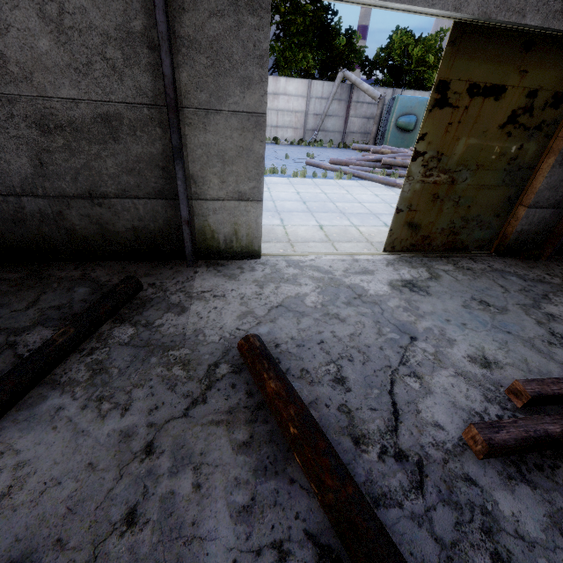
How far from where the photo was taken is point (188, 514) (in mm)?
2209

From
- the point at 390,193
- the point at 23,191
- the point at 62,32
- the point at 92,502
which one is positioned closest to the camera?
the point at 92,502

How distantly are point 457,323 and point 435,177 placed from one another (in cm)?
288

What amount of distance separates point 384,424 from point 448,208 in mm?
4868

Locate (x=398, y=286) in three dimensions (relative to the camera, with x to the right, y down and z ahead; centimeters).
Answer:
(215, 9, 520)

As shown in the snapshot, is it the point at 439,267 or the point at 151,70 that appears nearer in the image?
the point at 151,70

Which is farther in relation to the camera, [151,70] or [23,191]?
[23,191]

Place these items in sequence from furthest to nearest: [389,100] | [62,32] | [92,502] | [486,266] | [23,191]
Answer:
1. [389,100]
2. [486,266]
3. [23,191]
4. [62,32]
5. [92,502]

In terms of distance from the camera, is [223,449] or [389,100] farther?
[389,100]

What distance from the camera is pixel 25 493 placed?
2.24 metres

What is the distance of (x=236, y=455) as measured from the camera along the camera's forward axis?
8.50ft

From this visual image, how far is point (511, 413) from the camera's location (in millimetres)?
3168

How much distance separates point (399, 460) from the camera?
266 centimetres

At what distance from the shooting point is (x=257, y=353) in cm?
319

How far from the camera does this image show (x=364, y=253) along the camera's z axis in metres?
6.16

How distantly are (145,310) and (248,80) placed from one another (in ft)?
11.8

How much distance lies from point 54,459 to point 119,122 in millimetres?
4134

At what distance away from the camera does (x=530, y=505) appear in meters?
2.44

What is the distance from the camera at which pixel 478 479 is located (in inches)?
101

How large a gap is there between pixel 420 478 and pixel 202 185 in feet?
15.6

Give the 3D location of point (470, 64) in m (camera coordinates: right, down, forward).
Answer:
(3.01, -3.45, 4.48)

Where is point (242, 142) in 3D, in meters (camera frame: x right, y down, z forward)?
(-0.61, -2.18, 4.39)

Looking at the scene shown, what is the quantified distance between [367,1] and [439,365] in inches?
195
